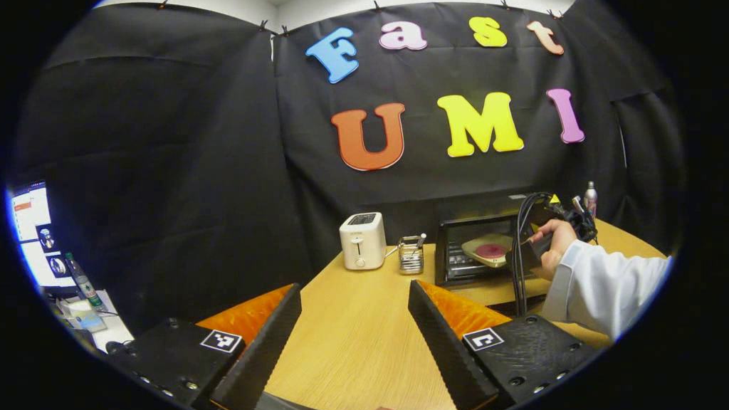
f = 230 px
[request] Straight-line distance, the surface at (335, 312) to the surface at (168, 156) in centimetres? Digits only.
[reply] 72.2
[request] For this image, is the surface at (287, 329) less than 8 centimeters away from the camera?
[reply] no
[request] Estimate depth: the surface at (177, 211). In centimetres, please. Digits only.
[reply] 55.4
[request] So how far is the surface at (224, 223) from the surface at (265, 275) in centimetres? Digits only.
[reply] 29.2
